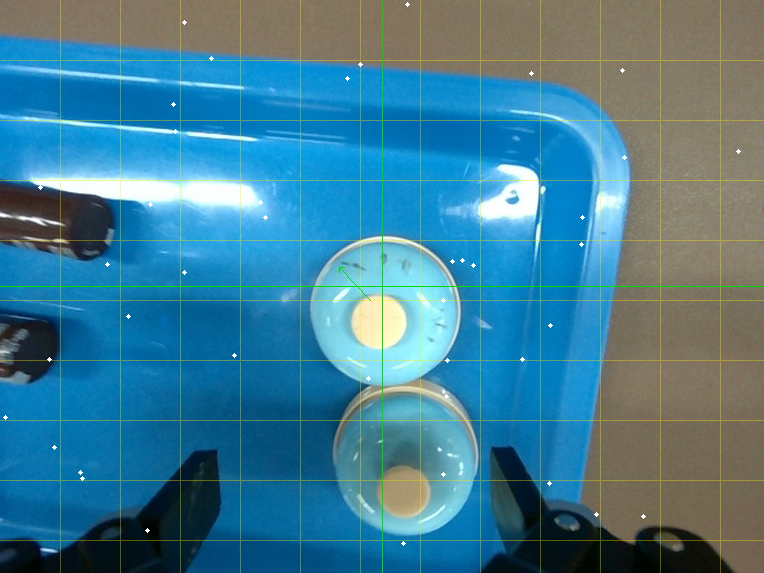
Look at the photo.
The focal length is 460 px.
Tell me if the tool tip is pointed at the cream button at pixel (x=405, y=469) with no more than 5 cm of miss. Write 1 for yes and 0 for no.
1
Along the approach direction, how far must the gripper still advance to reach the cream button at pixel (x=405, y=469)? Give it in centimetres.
Around 1 cm forward.
